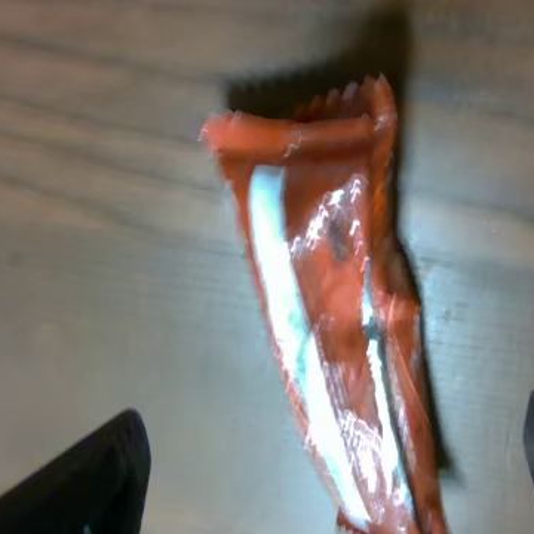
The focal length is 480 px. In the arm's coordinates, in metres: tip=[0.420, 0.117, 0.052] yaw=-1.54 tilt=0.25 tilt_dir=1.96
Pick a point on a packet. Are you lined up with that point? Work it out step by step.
Packet: pixel (304, 165)
Spot straight below the gripper: (360, 312)
Error right in the picture ~ -0.015 m
Error up in the picture ~ 0.042 m
Picture right, in the arm's axes = (cos(yaw), sin(yaw)) = (cos(-1.54), sin(-1.54)) = (0.031, -1.000)
Picture up, in the arm's axes = (-sin(yaw), cos(yaw)) = (1.000, 0.031)
Move = error right * picture right + error up * picture up = -0.015 * (0.031, -1.000) + 0.042 * (1.000, 0.031) = (0.042, 0.016) m
Goal = tip + move = (0.420, 0.117) + (0.042, 0.016) = (0.462, 0.133) m
Distance to move = sqrt(0.042**2 + 0.016**2) = 0.045 m
Lined up (within 0.02 m)? 0.045 >= 0.02, so no
